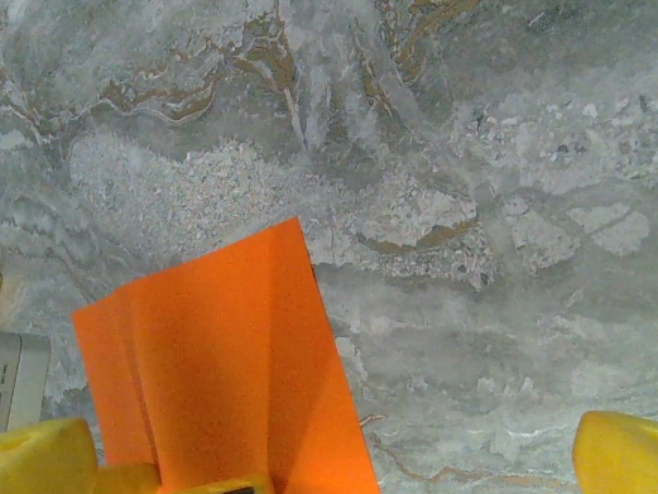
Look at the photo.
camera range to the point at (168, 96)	8.2 inches
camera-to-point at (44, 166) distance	11.3 inches
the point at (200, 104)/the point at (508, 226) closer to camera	The point at (508, 226)
